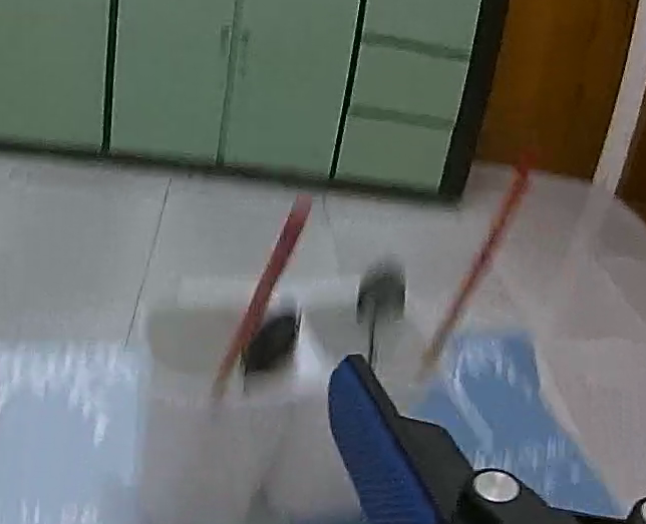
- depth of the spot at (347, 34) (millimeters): 1751
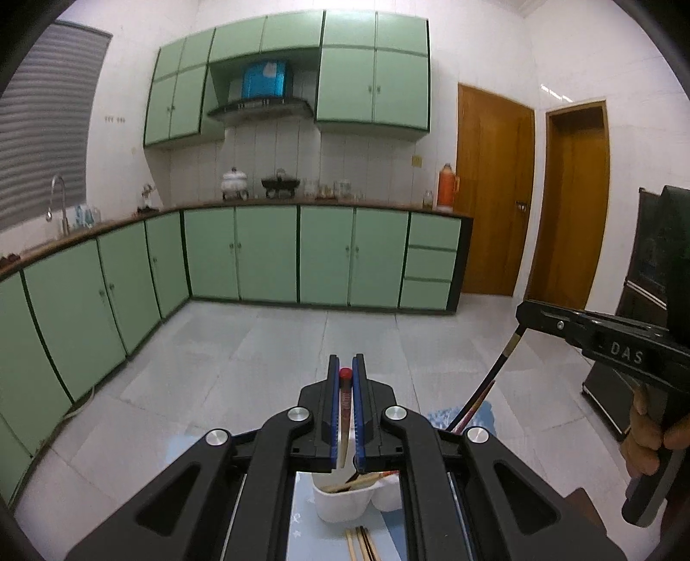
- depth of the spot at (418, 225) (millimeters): 1680
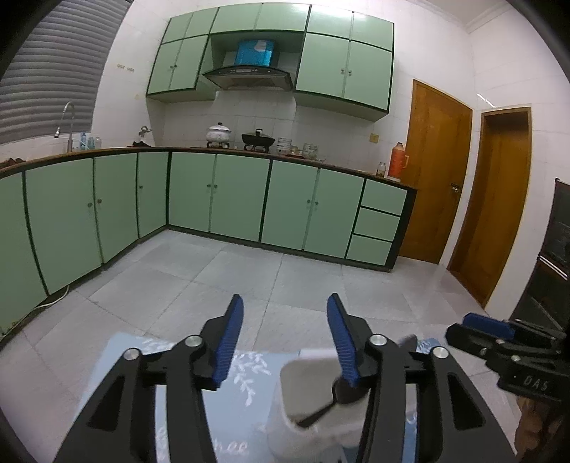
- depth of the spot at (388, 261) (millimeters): 1757
